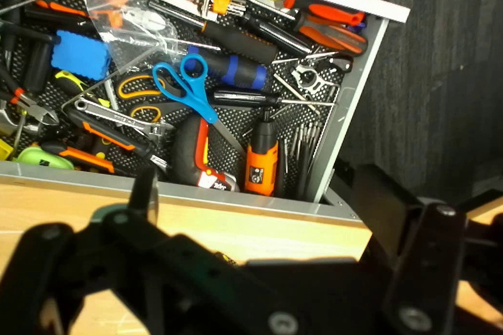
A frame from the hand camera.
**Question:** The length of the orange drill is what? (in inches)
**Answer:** About 5.3 in.

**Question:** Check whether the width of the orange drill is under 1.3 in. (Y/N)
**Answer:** N.

